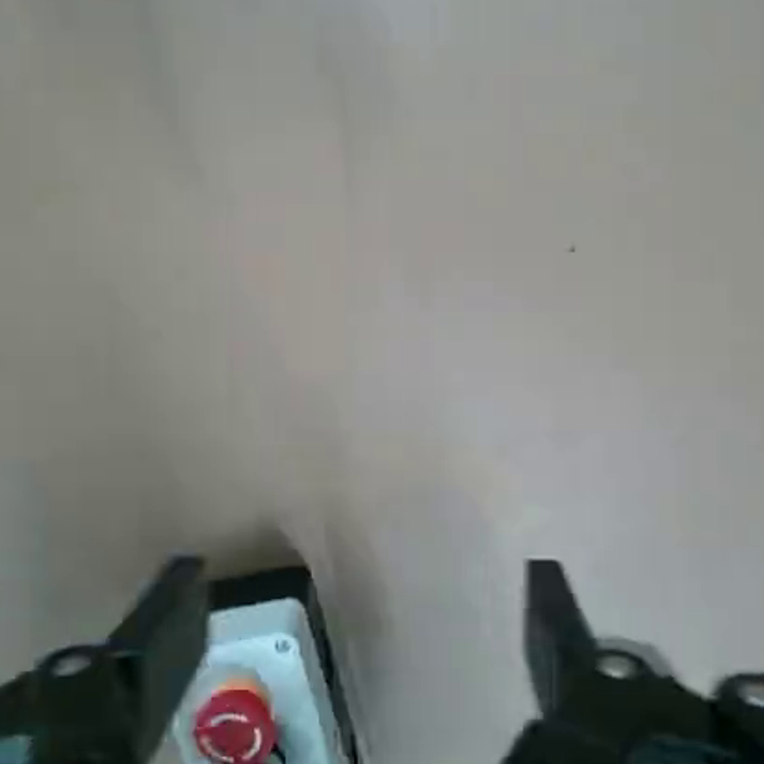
the box seen at 271,683 vertical offset from gripper line, tool frame = Down: 133 millimeters.
end effector advance needed to reach the box seen at 271,683 = 174 millimeters.
lateral move to align with the box seen at 271,683 = Left: 60 millimeters.
